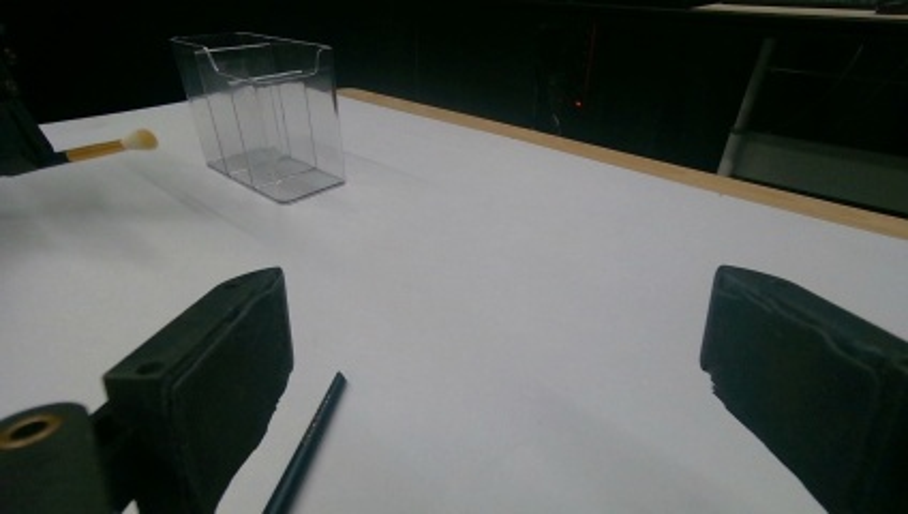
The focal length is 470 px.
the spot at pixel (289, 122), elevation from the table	5.7cm.
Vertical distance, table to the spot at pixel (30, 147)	5.3cm.
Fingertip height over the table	8.1cm.
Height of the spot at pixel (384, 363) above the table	0.0cm.
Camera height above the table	14.7cm.
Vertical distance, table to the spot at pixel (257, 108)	6.8cm.
